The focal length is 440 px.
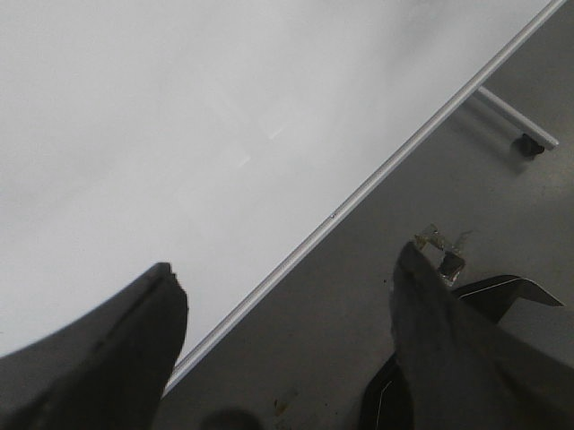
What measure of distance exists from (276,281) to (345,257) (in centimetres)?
71.0

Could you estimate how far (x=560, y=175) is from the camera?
117.1 centimetres

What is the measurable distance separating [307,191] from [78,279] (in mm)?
215

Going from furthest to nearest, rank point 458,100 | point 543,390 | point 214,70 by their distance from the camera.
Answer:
point 458,100
point 214,70
point 543,390

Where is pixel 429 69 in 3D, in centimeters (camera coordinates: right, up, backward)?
(14.7, 13.1, -45.9)

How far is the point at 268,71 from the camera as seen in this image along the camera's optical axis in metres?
0.36

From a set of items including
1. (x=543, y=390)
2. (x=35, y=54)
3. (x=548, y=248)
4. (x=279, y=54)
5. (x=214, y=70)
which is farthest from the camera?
(x=548, y=248)

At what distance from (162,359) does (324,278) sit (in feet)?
3.47

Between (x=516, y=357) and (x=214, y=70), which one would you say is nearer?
(x=516, y=357)

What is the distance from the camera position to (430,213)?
3.826ft

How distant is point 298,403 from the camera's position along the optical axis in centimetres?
104.2

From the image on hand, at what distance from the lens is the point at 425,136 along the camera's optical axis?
49.8cm

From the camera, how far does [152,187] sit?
0.34 metres

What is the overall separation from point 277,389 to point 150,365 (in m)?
1.05

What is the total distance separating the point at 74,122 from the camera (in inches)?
11.51

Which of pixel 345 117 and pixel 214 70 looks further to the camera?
pixel 345 117

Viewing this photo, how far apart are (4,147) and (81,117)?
4.8 centimetres

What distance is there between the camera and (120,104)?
304 millimetres

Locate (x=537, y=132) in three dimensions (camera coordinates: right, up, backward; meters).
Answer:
(0.623, 0.157, -1.106)

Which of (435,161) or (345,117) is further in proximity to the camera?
(435,161)

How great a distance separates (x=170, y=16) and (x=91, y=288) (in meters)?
0.21

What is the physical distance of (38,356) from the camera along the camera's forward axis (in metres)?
0.07

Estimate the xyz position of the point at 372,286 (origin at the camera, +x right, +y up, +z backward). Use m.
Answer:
(0.215, -0.231, -1.117)
